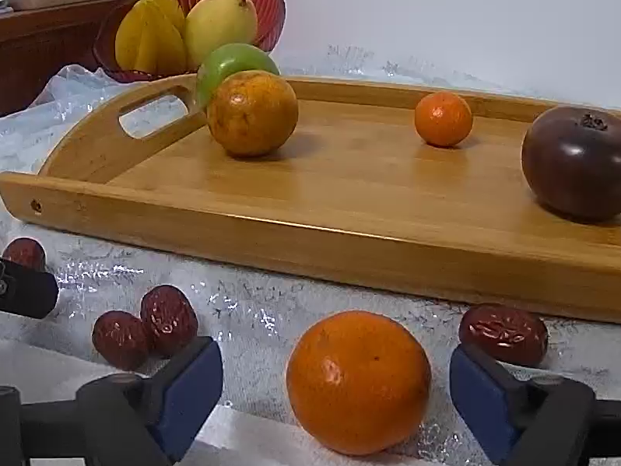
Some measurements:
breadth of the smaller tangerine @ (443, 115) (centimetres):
4
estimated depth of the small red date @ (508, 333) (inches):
7
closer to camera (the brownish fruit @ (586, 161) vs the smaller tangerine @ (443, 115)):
brownish fruit
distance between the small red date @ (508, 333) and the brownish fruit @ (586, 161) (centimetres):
11
